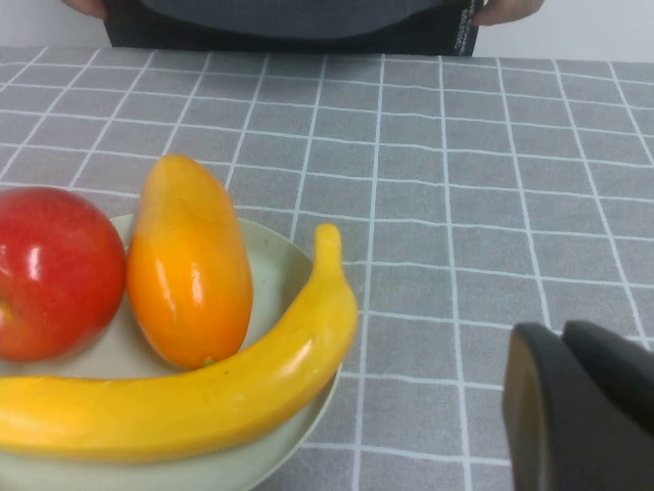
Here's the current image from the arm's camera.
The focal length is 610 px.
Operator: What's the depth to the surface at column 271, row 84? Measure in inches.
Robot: 20.7 in
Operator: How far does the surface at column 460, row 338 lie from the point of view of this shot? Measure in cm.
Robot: 33.8 cm
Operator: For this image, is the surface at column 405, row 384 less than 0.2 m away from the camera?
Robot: no
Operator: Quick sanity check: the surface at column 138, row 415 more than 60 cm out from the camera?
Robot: no
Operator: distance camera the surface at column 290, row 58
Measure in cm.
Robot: 55.8 cm
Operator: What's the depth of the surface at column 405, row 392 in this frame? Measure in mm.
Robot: 312 mm
